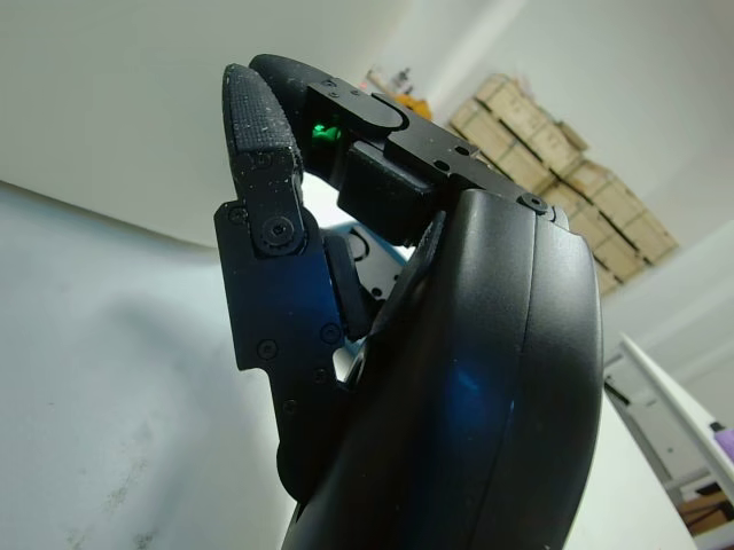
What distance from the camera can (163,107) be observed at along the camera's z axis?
150 mm

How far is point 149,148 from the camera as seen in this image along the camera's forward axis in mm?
161
